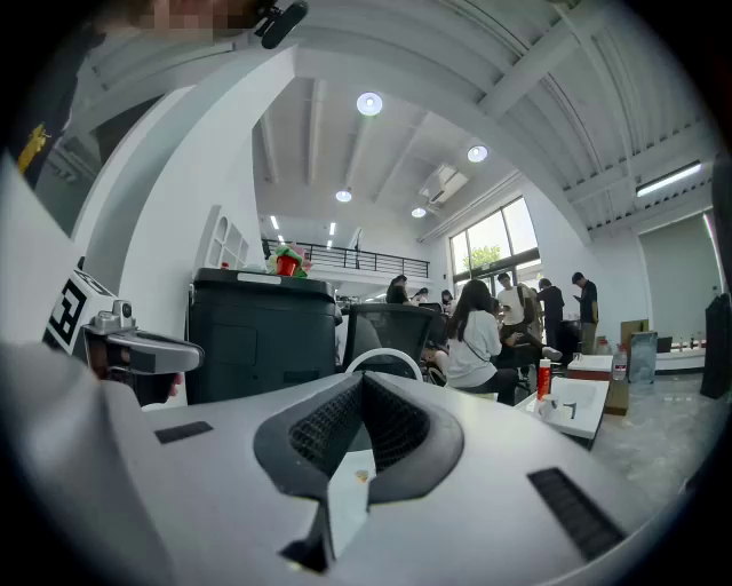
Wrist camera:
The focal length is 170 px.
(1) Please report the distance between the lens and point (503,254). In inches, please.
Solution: about 164.8 in
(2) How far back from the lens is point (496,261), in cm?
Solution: about 436.5 cm
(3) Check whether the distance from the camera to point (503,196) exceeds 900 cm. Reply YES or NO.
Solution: NO
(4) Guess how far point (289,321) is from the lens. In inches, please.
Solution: about 20.8 in
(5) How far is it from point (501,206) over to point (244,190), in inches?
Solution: about 251.2 in
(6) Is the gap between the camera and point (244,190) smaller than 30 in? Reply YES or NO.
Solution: NO
